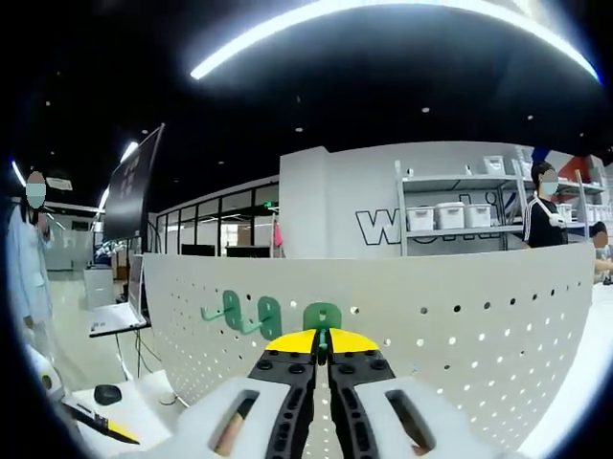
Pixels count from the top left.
the pegboard seen at (460, 335) camera range - 0.11 m
camera depth of the point at (286, 217) - 2.82 m
more distant of the point at (234, 104) / the point at (242, 246) - The point at (242, 246)
depth to the point at (412, 187) - 2.05 m
deeper object, the point at (427, 115) vs the point at (335, 315) - The point at (427, 115)
